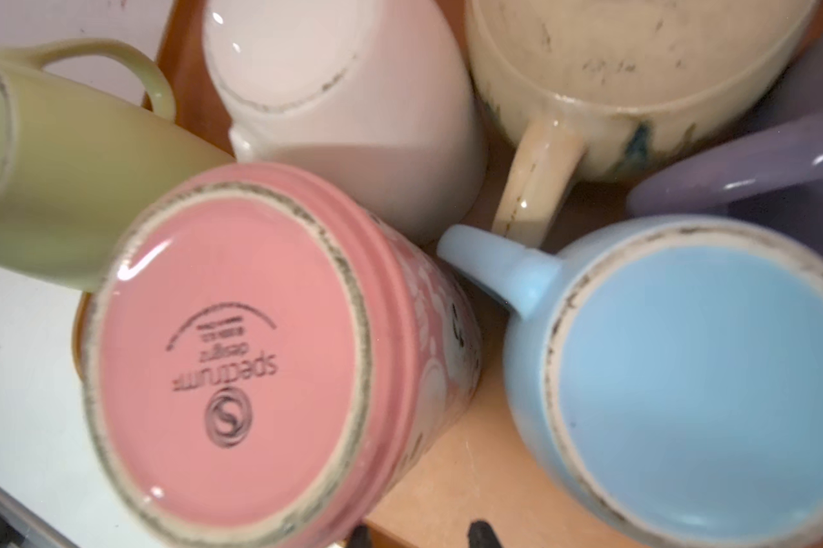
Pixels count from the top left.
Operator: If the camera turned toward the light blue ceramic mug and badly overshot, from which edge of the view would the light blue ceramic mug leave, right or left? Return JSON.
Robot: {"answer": "left"}
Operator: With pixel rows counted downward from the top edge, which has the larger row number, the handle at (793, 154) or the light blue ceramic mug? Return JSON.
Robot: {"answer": "the light blue ceramic mug"}
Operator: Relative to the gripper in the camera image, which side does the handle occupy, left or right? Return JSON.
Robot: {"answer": "right"}
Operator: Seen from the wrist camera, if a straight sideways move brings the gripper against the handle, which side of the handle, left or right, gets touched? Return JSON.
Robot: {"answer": "left"}
